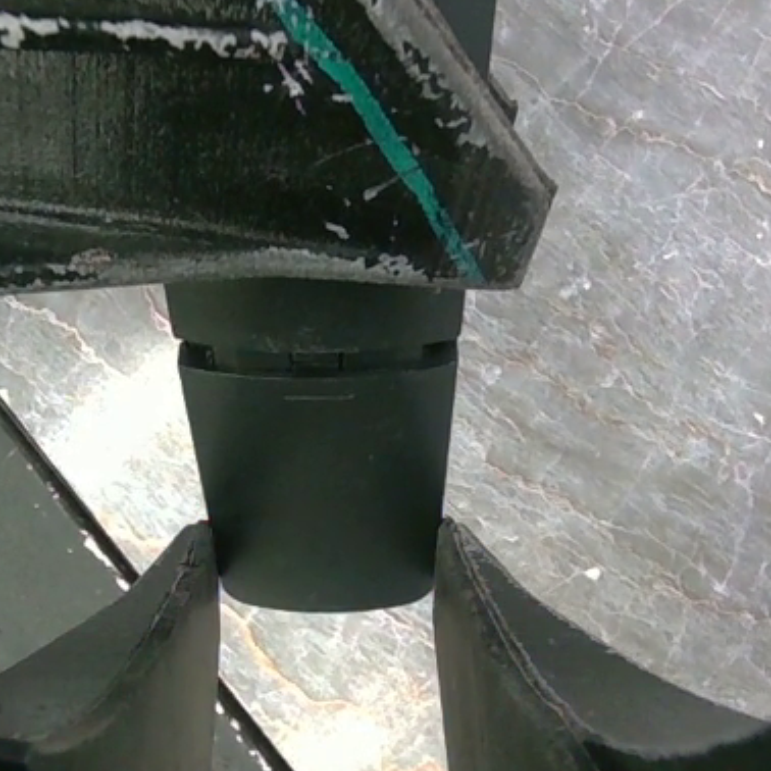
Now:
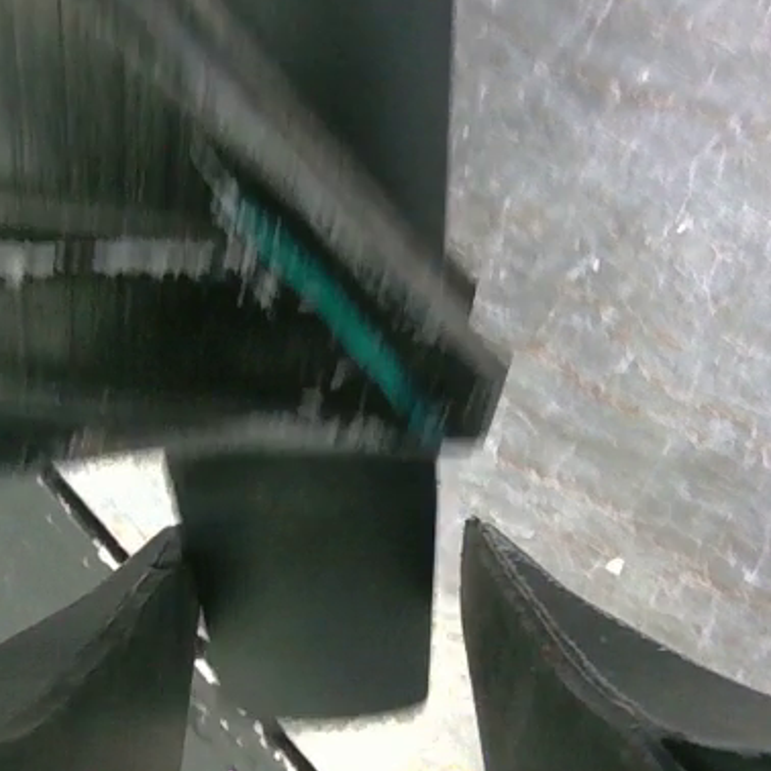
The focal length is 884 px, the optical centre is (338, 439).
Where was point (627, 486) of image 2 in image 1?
[608, 496]
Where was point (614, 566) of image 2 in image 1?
[593, 572]
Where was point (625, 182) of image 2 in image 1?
[617, 209]
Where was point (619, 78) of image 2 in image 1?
[616, 113]
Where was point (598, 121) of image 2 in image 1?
[596, 152]
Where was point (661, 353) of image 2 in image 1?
[645, 371]
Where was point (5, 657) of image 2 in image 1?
on the gripper
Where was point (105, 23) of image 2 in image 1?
out of view
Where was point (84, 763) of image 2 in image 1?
on the gripper
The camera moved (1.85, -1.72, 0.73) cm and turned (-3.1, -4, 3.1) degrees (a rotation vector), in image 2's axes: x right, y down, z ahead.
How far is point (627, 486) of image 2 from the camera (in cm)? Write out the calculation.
Same point in image 1: (608, 496)
Lens distortion: small
Corrected for the turn = (608, 496) rotated by (3.1, 4, -3.1) degrees = (678, 432)
Shift in y = 432 - 486 = -54 px
Pixels from centre = 432 - 439 = -7 px
Depth = (focal length · move down - pixels from centre · move ahead) / shift = (884 · (-1.72) - (-7) · 0.73) / (-54) = (-1520.48 - (-5.11)) / (-54) = -1515.37 / (-54) = 28.1 cm
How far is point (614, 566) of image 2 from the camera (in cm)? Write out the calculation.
Same point in image 1: (593, 572)
Lens distortion: small
Corrected for the turn = (593, 572) rotated by (3.1, 4, -3.1) degrees = (665, 510)
Shift in y = 510 - 566 = -56 px
Pixels from centre = 510 - 439 = 71 px
Depth = (focal length · move down - pixels from centre · move ahead) / shift = (884 · (-1.72) - 71 · 0.73) / (-56) = (-1520.48 - 51.83) / (-56) = -1572.31 / (-56) = 28.1 cm
